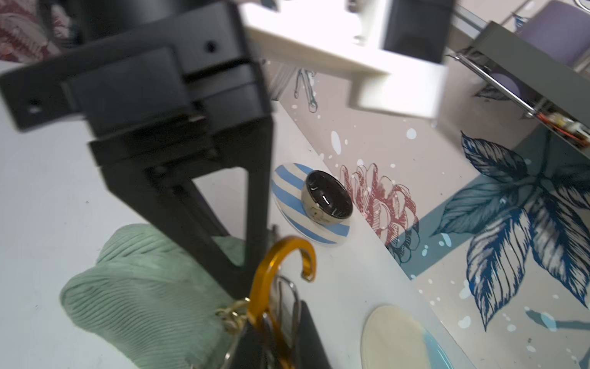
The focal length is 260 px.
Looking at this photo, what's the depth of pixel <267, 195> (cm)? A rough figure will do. 10 cm
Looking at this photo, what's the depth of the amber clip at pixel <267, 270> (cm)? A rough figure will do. 8 cm
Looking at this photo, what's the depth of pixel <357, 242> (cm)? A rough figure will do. 59 cm
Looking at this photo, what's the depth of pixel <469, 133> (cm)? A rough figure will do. 56 cm
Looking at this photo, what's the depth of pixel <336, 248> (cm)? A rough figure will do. 54 cm
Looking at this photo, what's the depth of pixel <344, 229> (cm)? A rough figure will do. 58 cm
